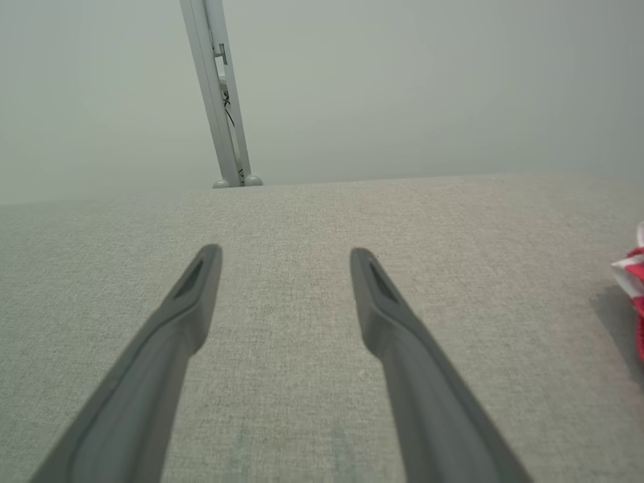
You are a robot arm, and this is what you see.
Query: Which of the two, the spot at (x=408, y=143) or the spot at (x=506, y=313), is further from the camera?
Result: The spot at (x=408, y=143)
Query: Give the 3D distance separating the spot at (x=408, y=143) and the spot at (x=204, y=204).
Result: 443 mm
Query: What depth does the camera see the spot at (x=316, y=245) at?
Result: 285 mm
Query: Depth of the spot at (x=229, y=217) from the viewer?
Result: 335 mm
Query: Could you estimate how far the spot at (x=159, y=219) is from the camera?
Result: 342 mm
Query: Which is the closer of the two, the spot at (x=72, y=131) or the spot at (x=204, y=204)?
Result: The spot at (x=204, y=204)
